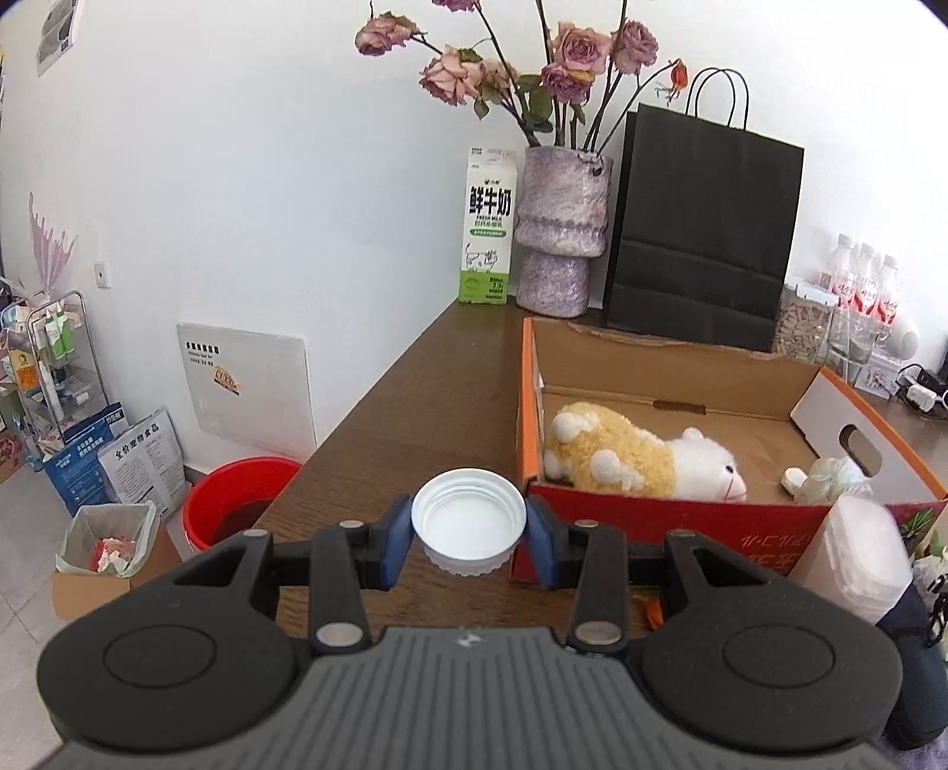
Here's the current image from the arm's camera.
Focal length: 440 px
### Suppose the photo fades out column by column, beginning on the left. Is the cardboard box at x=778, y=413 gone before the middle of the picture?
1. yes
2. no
2.

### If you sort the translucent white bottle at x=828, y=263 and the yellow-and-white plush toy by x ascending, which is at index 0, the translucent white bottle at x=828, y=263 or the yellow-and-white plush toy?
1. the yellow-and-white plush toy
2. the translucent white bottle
1.

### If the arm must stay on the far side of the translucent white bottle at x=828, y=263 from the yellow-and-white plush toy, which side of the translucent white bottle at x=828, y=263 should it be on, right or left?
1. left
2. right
2.

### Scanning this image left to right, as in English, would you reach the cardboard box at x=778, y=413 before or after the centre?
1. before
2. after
2.

